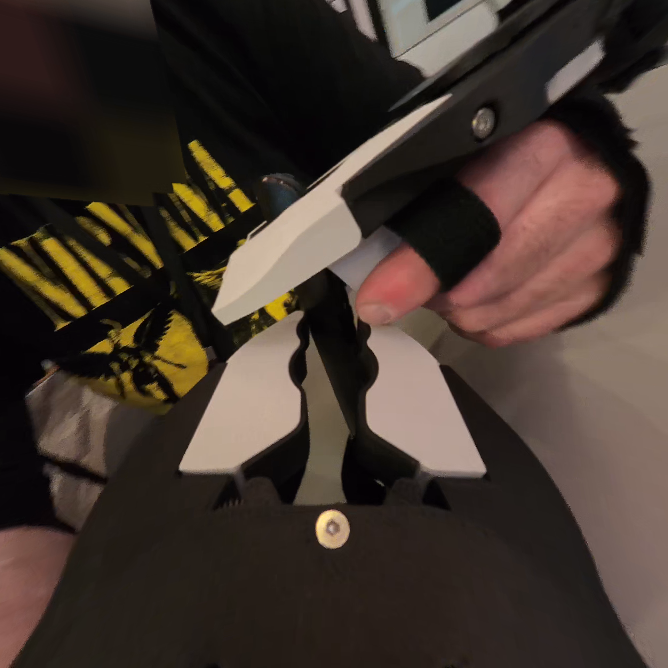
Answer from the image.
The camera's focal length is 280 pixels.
the spot at (411, 161) or the spot at (304, 135) nearer to camera Answer: the spot at (411, 161)
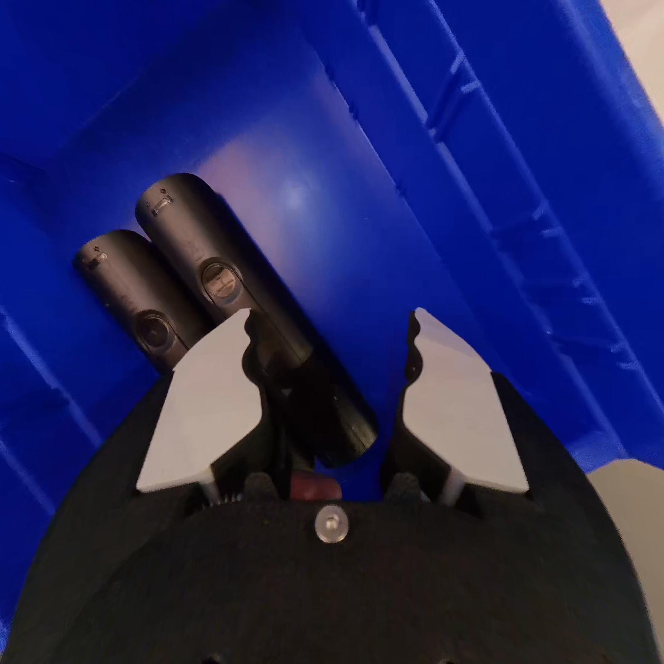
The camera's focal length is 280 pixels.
the spot at (103, 197) or the spot at (57, 479) nearer to camera Answer: the spot at (57, 479)
